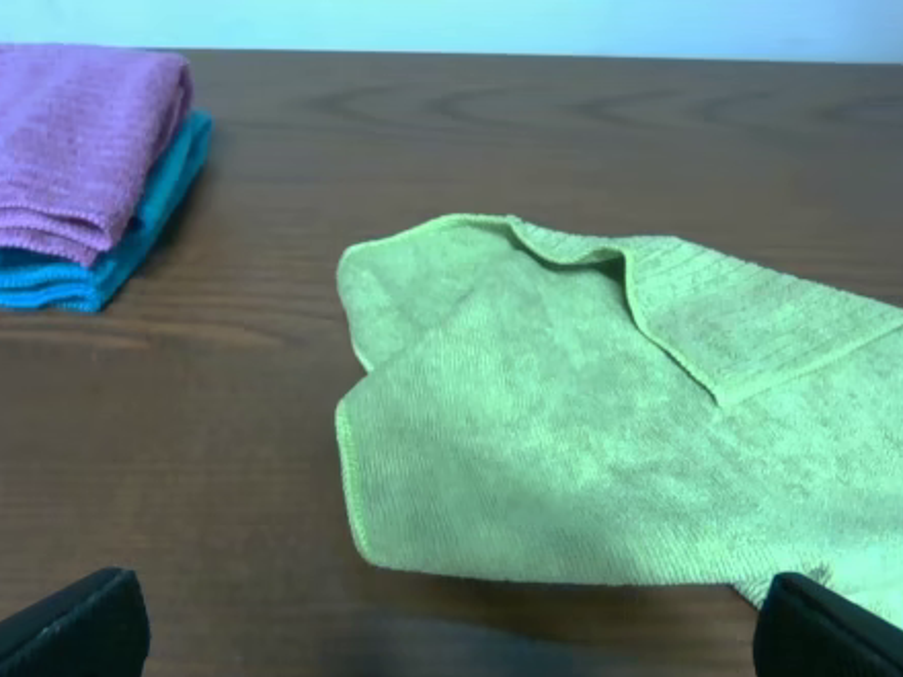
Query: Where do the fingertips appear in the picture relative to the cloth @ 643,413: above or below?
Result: below
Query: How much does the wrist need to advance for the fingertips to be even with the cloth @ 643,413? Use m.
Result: 0.187 meters
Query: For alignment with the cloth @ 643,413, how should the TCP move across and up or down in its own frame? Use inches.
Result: 3.5 inches right / 3.0 inches down
